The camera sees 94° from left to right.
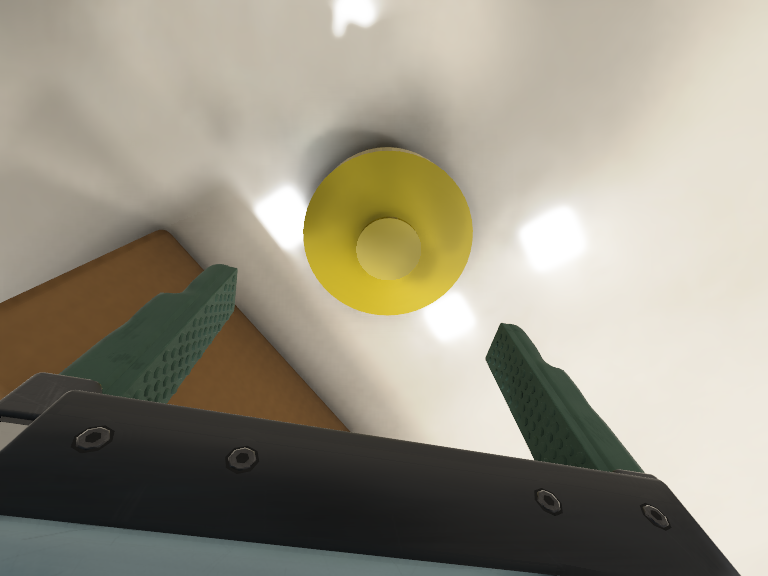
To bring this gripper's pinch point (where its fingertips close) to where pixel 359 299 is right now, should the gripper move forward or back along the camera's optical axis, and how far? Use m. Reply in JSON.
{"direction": "forward", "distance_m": 0.063}

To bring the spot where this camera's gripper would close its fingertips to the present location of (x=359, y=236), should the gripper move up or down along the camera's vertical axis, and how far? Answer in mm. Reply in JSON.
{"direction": "up", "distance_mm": 39}

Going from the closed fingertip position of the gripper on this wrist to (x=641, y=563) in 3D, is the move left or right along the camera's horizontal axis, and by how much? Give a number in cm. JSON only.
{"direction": "right", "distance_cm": 4.5}

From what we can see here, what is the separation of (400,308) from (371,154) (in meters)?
0.090

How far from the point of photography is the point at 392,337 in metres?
0.270

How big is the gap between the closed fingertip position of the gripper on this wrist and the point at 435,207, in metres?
0.075

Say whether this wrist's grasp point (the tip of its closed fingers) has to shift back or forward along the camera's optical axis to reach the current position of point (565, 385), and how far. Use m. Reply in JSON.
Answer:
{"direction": "back", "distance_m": 0.033}

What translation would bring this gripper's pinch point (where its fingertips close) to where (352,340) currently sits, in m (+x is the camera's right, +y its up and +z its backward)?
(-0.018, -0.028, -0.118)

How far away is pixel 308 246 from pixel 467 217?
0.090 m

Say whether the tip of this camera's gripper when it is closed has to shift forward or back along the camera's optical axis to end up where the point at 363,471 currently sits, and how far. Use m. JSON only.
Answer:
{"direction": "back", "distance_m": 0.095}

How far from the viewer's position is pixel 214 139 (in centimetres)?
21.2

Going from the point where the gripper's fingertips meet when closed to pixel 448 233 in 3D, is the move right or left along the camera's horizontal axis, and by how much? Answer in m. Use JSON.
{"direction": "right", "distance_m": 0.041}

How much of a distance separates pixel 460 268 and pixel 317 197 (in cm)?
9.0

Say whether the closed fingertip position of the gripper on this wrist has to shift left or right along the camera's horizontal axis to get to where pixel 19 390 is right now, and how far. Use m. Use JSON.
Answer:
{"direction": "left", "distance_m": 0.061}

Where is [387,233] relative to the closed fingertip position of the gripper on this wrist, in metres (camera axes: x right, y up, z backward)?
(0.008, 0.040, -0.032)

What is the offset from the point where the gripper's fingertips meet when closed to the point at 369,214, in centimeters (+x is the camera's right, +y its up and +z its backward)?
(-0.2, 5.0, -3.4)

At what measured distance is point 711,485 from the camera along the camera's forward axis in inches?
13.41

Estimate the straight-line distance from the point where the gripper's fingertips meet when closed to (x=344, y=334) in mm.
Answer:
120

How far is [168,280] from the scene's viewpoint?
208 mm

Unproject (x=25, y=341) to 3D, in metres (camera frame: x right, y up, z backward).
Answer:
(-0.131, -0.019, -0.131)
